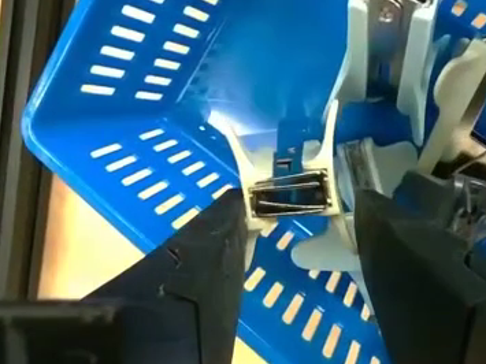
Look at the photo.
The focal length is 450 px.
In this image, would the white-handled staple remover at (378, 67) be right or left of the blue basket at (133, 67)?

right

In this image, which way should the gripper move vertically to get closer to the blue basket at (133, 67)? Answer up or down.

up

